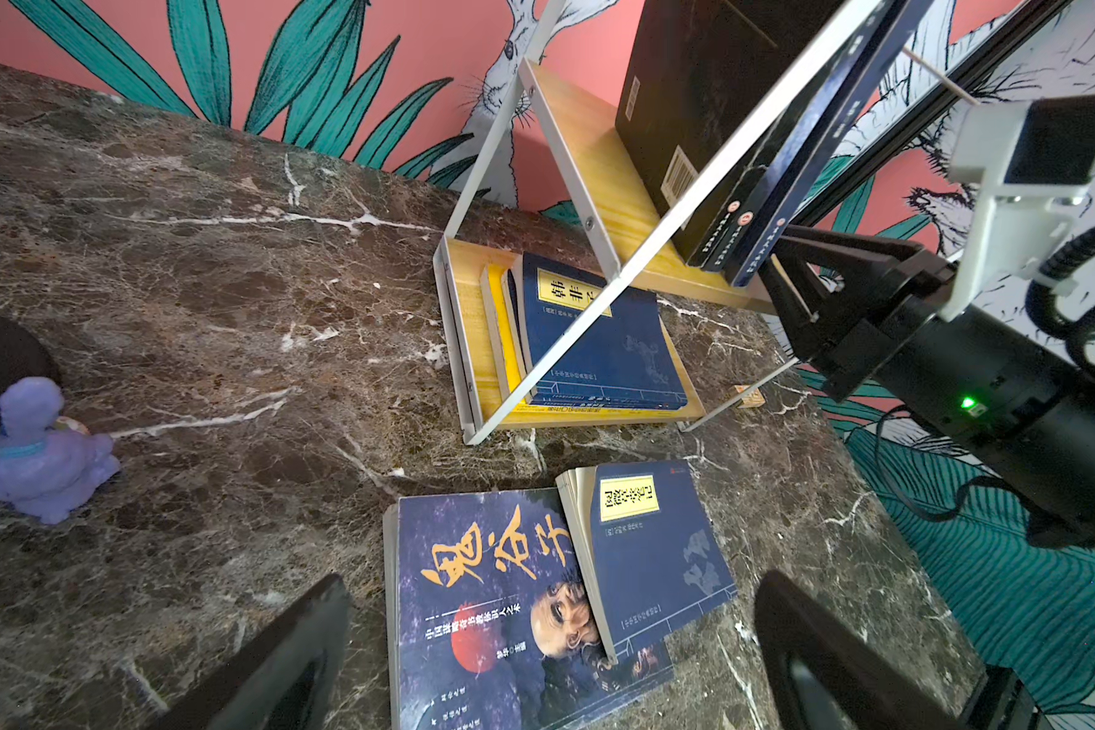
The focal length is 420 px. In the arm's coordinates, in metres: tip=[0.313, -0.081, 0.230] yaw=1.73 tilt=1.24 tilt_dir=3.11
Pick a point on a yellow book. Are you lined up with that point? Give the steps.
Yellow book: at (501, 340)
Where the gripper would land if it went straight down: (362, 694)
Gap right in the image ≈ 0.044 m
Gap up in the image ≈ 0.230 m
Image right, in the arm's axes = (cos(yaw), sin(yaw)) = (cos(1.73), sin(1.73)) = (-0.159, 0.987)
Image up, in the arm's axes = (-sin(yaw), cos(yaw)) = (-0.987, -0.159)
Move = gap right × image right + gap up × image up = 0.044 × (-0.159, 0.987) + 0.230 × (-0.987, -0.159) = (-0.234, 0.007) m
New position = tip + move = (0.313, -0.081) + (-0.234, 0.007) = (0.079, -0.074) m
Distance to move = √((-0.234)² + 0.007²) = 0.234 m
Lined up (within 0.02 m)? 0.234 ≥ 0.02, so no
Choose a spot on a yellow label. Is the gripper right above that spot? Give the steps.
Yellow label: at (629, 494)
Where the gripper would land if it went straight down: (362, 694)
Gap right in the image ≈ 0.185 m
Gap up in the image ≈ 0.135 m
Image right, in the arm's axes = (cos(yaw), sin(yaw)) = (cos(1.73), sin(1.73)) = (-0.159, 0.987)
Image up, in the arm's axes = (-sin(yaw), cos(yaw)) = (-0.987, -0.159)
Move = gap right × image right + gap up × image up = 0.185 × (-0.159, 0.987) + 0.135 × (-0.987, -0.159) = (-0.163, 0.161) m
New position = tip + move = (0.313, -0.081) + (-0.163, 0.161) = (0.150, 0.080) m
Distance to move = √((-0.163)² + 0.161²) = 0.229 m
Lined up (within 0.02 m)? 0.229 ≥ 0.02, so no
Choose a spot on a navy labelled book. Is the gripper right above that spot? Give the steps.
Navy labelled book: at (645, 545)
Where the gripper would land if it went straight down: (362, 694)
Gap right in the image ≈ 0.204 m
Gap up in the image ≈ 0.100 m
Image right, in the arm's axes = (cos(yaw), sin(yaw)) = (cos(1.73), sin(1.73)) = (-0.159, 0.987)
Image up, in the arm's axes = (-sin(yaw), cos(yaw)) = (-0.987, -0.159)
Move = gap right × image right + gap up × image up = 0.204 × (-0.159, 0.987) + 0.100 × (-0.987, -0.159) = (-0.131, 0.185) m
New position = tip + move = (0.313, -0.081) + (-0.131, 0.185) = (0.182, 0.104) m
Distance to move = √((-0.131)² + 0.185²) = 0.227 m
Lined up (within 0.02 m)? 0.227 ≥ 0.02, so no
